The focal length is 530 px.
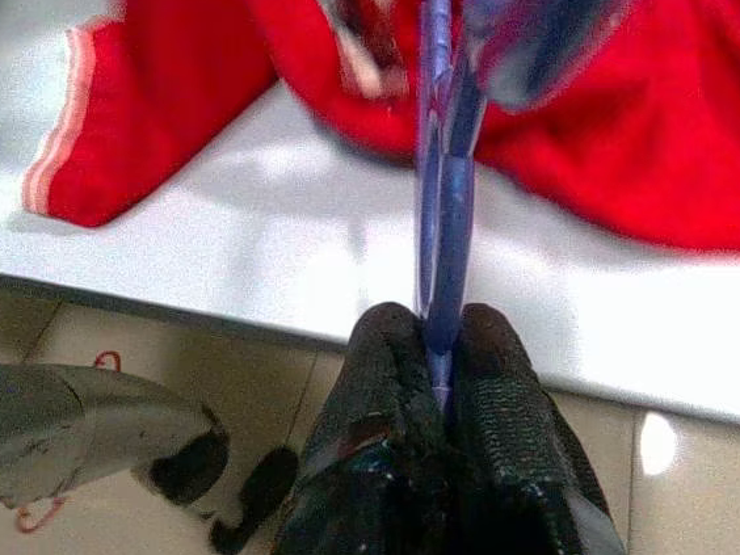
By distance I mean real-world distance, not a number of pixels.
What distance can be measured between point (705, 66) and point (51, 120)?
0.996ft

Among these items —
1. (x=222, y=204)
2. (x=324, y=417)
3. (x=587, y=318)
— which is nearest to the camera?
(x=324, y=417)

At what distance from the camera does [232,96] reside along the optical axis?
24.6 cm

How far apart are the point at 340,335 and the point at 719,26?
204 mm

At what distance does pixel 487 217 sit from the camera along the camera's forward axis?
205mm

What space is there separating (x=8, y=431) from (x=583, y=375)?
375mm

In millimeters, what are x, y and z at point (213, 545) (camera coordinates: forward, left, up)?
(836, 250, -425)

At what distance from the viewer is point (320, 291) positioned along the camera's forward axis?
0.201 m

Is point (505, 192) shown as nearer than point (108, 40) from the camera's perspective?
Yes

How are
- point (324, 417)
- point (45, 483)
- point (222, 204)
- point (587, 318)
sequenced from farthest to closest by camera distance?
point (45, 483) → point (222, 204) → point (587, 318) → point (324, 417)

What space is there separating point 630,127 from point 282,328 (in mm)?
153

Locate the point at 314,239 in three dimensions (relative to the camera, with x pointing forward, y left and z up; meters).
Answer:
(0.212, 0.023, 0.015)

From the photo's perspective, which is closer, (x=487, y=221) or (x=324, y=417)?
(x=324, y=417)

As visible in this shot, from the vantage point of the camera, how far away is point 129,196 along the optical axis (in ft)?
0.767

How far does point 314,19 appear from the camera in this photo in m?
0.204

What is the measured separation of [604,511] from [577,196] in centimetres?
14.6

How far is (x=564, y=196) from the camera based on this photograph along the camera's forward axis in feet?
0.612

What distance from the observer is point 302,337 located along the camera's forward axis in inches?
7.67

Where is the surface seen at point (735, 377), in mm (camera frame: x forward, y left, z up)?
(166, -119, -33)

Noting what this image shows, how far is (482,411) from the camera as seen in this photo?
0.065 metres

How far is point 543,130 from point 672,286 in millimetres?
73

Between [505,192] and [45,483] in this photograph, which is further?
[45,483]

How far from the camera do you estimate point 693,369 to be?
169 mm
